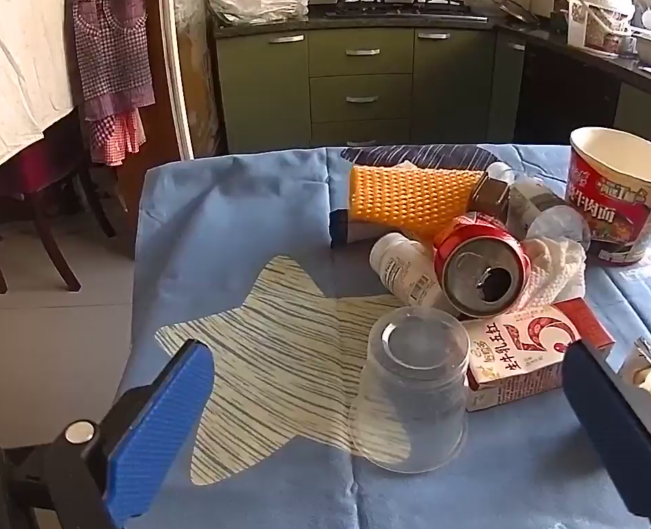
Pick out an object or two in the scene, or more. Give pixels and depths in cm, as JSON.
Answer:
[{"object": "red noodle cup", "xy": [627, 193], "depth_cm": 30.0}, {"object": "red milk carton", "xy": [535, 350], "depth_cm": 25.3}, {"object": "red soda can", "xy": [483, 264], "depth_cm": 25.8}, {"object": "orange sponge mat", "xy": [412, 189], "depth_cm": 38.0}, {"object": "white pill bottle", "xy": [401, 264], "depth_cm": 32.8}, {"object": "crumpled tissue", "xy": [559, 268], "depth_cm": 29.7}]

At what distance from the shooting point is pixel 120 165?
138.0cm

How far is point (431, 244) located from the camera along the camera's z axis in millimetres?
376

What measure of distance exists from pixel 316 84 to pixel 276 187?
4.713 ft

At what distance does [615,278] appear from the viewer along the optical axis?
13.47 inches

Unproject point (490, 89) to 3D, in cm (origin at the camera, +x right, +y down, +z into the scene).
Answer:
(78.9, -84.8, 180.5)

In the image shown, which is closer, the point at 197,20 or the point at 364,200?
the point at 364,200

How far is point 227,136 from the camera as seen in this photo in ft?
6.195

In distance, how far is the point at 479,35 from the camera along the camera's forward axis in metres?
1.637

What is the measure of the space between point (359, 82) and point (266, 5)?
0.555 metres

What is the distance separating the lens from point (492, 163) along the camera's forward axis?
516mm

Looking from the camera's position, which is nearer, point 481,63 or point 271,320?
point 271,320

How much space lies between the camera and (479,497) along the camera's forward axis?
0.696 feet

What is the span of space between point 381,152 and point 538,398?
14.79 inches

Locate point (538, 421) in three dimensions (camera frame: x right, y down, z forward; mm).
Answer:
(140, 111, 246)

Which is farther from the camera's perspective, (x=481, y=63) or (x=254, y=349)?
(x=481, y=63)

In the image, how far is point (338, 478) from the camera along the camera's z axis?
23.5 centimetres

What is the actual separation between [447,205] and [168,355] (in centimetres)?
27.9
